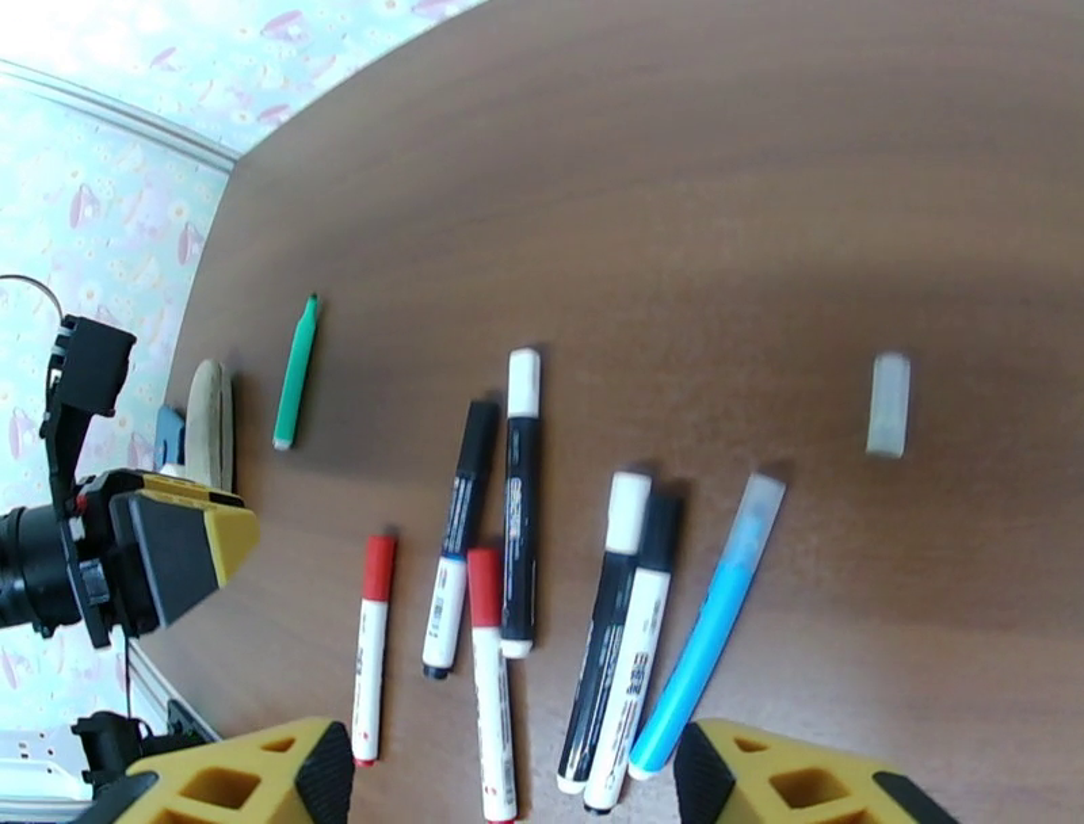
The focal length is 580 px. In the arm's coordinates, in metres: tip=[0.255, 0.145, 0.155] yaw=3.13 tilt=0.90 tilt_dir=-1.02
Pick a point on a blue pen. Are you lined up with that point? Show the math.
Blue pen: at (712, 625)
Where the gripper would land if lowered vertically: (738, 650)
Offset right in the image ~ -0.008 m
Offset up in the image ~ 0.011 m
Image right, in the arm's axes = (cos(yaw), sin(yaw)) = (cos(3.13), sin(3.13)) = (-1.000, 0.012)
Image up, in the arm's axes = (-sin(yaw), cos(yaw)) = (-0.012, -1.000)
Move = offset right * image right + offset up * image up = -0.008 * (-1.000, 0.012) + 0.011 * (-0.012, -1.000) = (0.008, -0.011) m
Target = tip + move = (0.255, 0.145) + (0.008, -0.011) = (0.263, 0.134) m
Length of the move = sqrt(0.008**2 + (-0.011)**2) = 0.014 m
Lined up (within 0.02 m)? 0.014 < 0.02, so yes
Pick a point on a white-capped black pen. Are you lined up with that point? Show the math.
White-capped black pen: at (610, 611)
Where the gripper would land if lowered vertically: (738, 650)
Offset right in the image ~ -0.052 m
Offset up in the image ~ 0.018 m
Image right, in the arm's axes = (cos(yaw), sin(yaw)) = (cos(3.13), sin(3.13)) = (-1.000, 0.012)
Image up, in the arm's axes = (-sin(yaw), cos(yaw)) = (-0.012, -1.000)
Move = offset right * image right + offset up * image up = -0.052 * (-1.000, 0.012) + 0.018 * (-0.012, -1.000) = (0.052, -0.019) m
Target = tip + move = (0.255, 0.145) + (0.052, -0.019) = (0.307, 0.126) m
Length of the move = sqrt(0.052**2 + (-0.019)**2) = 0.055 m
Lined up (within 0.02 m)? 0.055 >= 0.02, so no
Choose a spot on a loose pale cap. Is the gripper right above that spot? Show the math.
Loose pale cap: at (888, 404)
Where the gripper would land if lowered vertically: (738, 650)
Offset right in the image ~ 0.070 m
Offset up in the image ~ 0.087 m
Image right, in the arm's axes = (cos(yaw), sin(yaw)) = (cos(3.13), sin(3.13)) = (-1.000, 0.012)
Image up, in the arm's axes = (-sin(yaw), cos(yaw)) = (-0.012, -1.000)
Move = offset right * image right + offset up * image up = 0.070 * (-1.000, 0.012) + 0.087 * (-0.012, -1.000) = (-0.071, -0.086) m
Target = tip + move = (0.255, 0.145) + (-0.071, -0.086) = (0.184, 0.059) m
Length of the move = sqrt((-0.071)**2 + (-0.086)**2) = 0.112 m
Lined up (within 0.02 m)? 0.112 >= 0.02, so no
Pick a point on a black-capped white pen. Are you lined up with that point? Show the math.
Black-capped white pen: at (644, 639)
Where the gripper would land if lowered vertically: (738, 650)
Offset right in the image ~ -0.037 m
Offset up in the image ~ 0.007 m
Image right, in the arm's axes = (cos(yaw), sin(yaw)) = (cos(3.13), sin(3.13)) = (-1.000, 0.012)
Image up, in the arm's axes = (-sin(yaw), cos(yaw)) = (-0.012, -1.000)
Move = offset right * image right + offset up * image up = -0.037 * (-1.000, 0.012) + 0.007 * (-0.012, -1.000) = (0.037, -0.007) m
Target = tip + move = (0.255, 0.145) + (0.037, -0.007) = (0.292, 0.138) m
Length of the move = sqrt(0.037**2 + (-0.007)**2) = 0.038 m
Lined up (within 0.02 m)? 0.038 >= 0.02, so no
